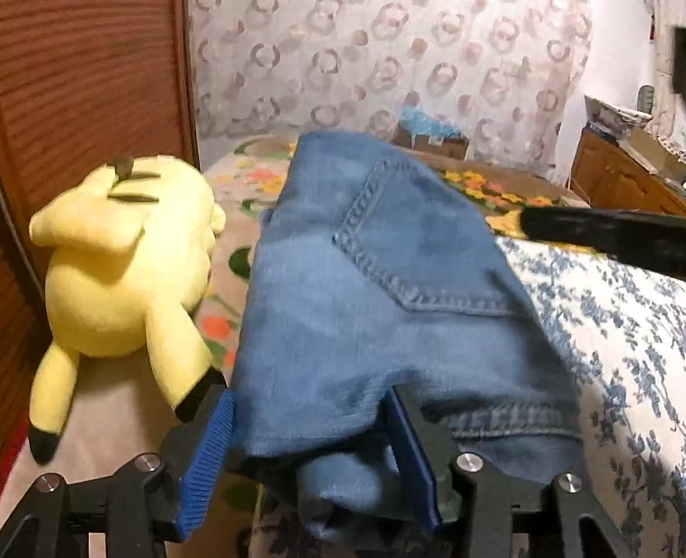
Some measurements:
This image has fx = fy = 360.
Between the point at (91, 221) and the point at (403, 555), the one that lies farther from the camera is the point at (91, 221).
The direct distance between the point at (10, 329) and the point at (179, 42) works out to 0.826m.
Taking depth into account, the point at (241, 277) and the point at (403, 555) are 0.483m apart.
The distance from the camera to the point at (10, 329) is 0.374m.
The z-distance from the camera to the point at (179, 42) is 0.744m.
In the comparison between the point at (325, 334) and the point at (241, 277), the closer to the camera is the point at (325, 334).
